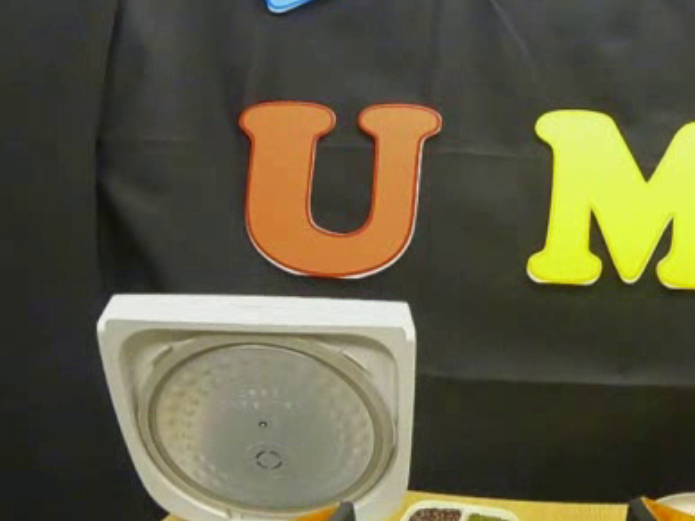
Can you tell me whether the surface at (117, 198) or the surface at (579, 399) is closer to the camera? Return JSON. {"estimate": "surface at (579, 399)"}
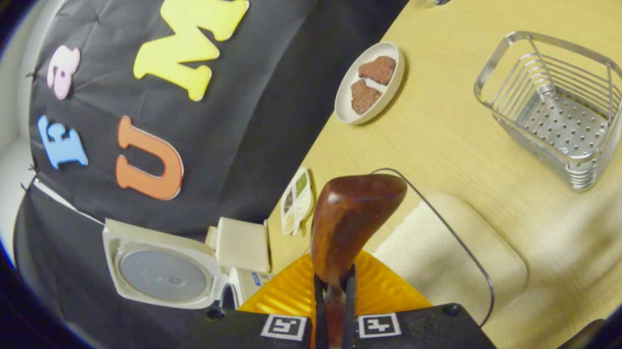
Can you tell me whether the surface at (276, 209) or the surface at (358, 144) is closer to the camera? Return JSON. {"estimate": "surface at (358, 144)"}
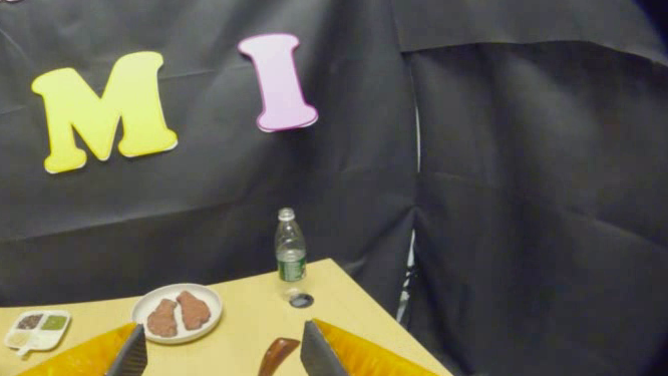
Can you tell me whether the surface at (191, 75) or the surface at (339, 127) is closer to the camera? Return JSON. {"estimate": "surface at (191, 75)"}
